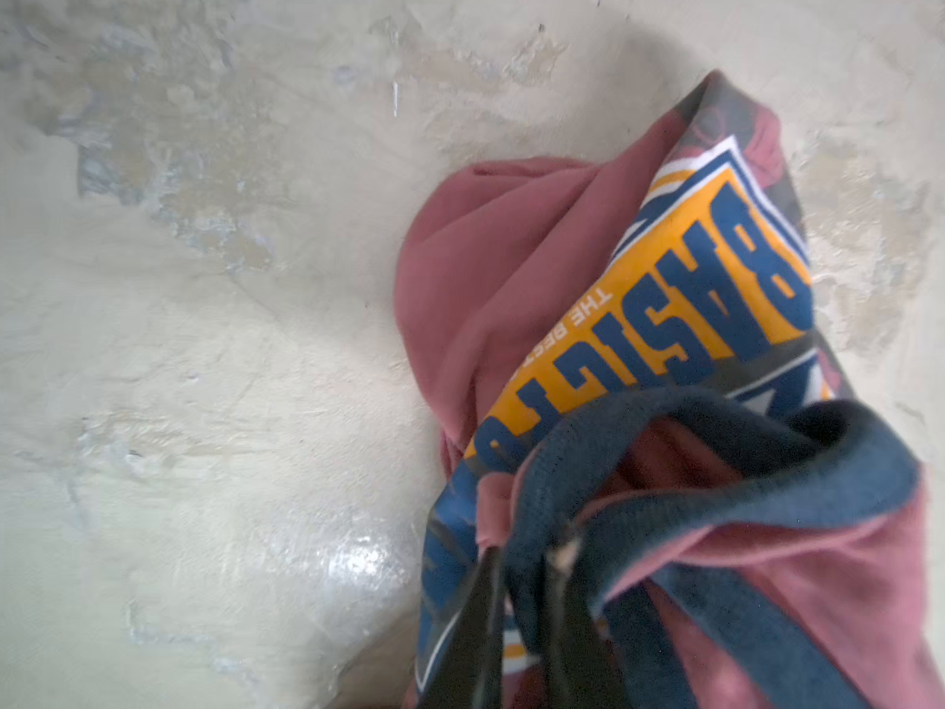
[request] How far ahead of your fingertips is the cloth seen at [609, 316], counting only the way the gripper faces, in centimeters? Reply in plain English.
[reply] The along-axis distance from the fingertips to the cloth seen at [609, 316] works out to 3.9 cm.
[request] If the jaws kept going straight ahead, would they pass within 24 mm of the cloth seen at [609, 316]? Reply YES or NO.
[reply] NO.
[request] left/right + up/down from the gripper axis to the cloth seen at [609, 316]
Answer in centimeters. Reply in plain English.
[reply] The in-plane displacement from the gripper axis to the cloth seen at [609, 316] amounts to 2.4 cm to the right and 4.3 cm up.
